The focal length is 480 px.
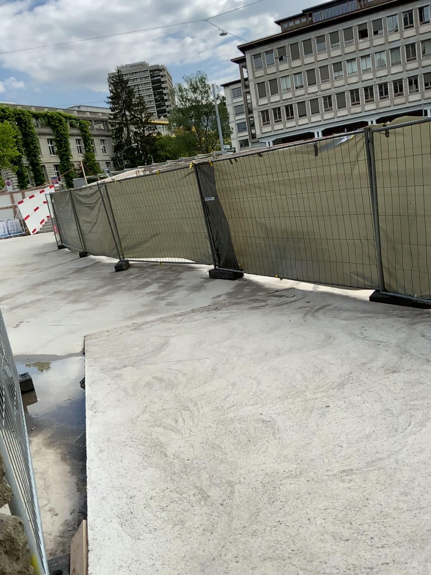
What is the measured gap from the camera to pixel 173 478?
98.0 inches

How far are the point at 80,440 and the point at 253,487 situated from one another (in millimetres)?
1793

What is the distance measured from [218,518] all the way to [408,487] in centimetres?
86

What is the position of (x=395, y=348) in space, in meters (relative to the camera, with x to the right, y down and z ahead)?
(1.43, 0.50, 3.83)

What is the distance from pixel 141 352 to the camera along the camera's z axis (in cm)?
500

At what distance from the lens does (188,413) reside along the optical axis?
10.8ft

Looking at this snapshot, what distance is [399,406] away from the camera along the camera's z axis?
2.88 m

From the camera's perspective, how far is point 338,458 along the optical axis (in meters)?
2.44

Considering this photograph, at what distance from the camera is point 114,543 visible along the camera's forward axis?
206cm

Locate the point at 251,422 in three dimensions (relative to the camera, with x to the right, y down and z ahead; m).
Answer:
(0.22, 0.86, 3.00)

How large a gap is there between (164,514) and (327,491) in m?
0.76

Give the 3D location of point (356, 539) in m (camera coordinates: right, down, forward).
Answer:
(0.55, 0.99, 1.87)

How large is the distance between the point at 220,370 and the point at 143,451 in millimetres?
1302

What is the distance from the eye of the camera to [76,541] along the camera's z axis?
2.23 m

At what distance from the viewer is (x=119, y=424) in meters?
3.29

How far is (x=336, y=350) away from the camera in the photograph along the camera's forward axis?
4.01m

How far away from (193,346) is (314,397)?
1901 mm
